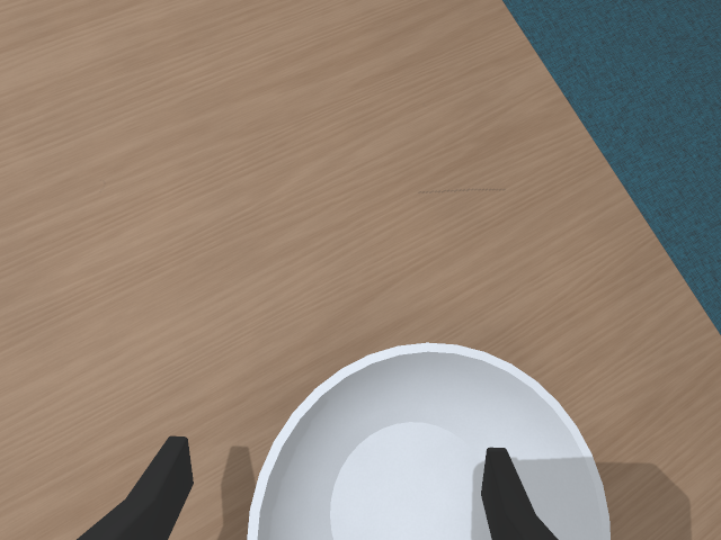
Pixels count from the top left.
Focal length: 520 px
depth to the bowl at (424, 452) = 8in
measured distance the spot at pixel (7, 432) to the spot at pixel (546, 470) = 7in
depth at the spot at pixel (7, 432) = 7in
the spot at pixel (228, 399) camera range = 8in
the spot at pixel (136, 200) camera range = 8in
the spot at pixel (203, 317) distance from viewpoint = 8in
